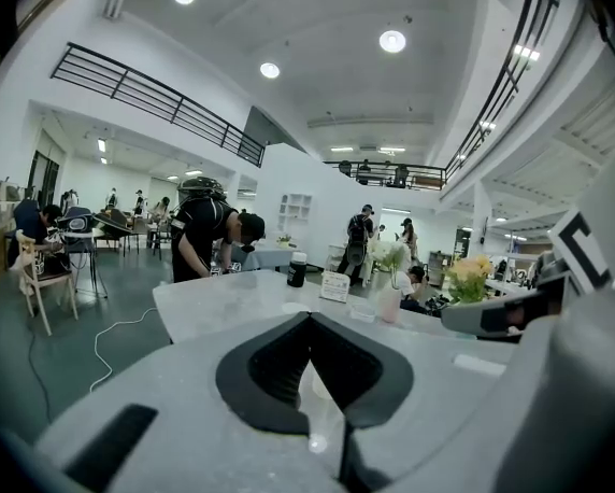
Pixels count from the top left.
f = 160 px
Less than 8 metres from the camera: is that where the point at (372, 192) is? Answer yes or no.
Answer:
Yes.
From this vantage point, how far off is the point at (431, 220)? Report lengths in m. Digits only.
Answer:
4.38
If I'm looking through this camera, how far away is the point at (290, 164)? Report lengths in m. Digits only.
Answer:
4.32
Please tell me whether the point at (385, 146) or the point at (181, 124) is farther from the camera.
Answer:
point at (385, 146)
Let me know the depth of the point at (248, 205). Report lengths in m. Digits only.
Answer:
4.99
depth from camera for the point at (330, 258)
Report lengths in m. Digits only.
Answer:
3.63
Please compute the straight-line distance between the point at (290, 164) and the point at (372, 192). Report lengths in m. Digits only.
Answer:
2.42
